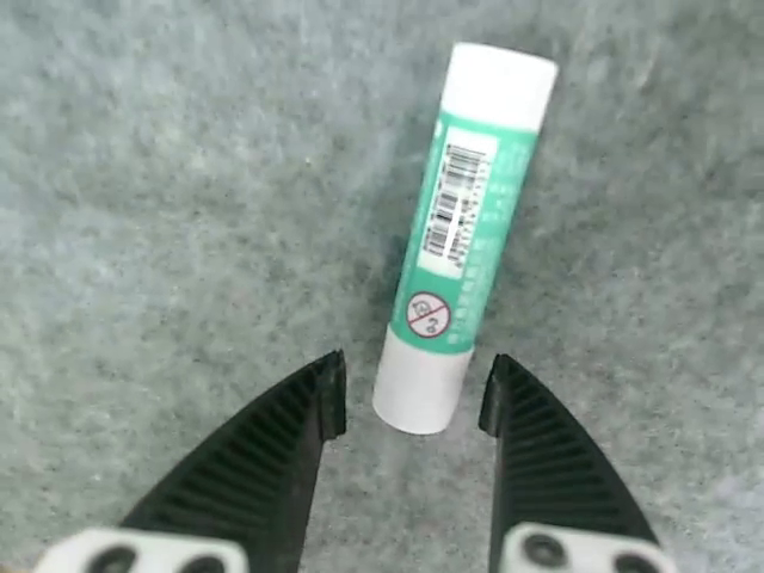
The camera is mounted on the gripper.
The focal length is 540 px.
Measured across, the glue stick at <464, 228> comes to 0.8 inches.
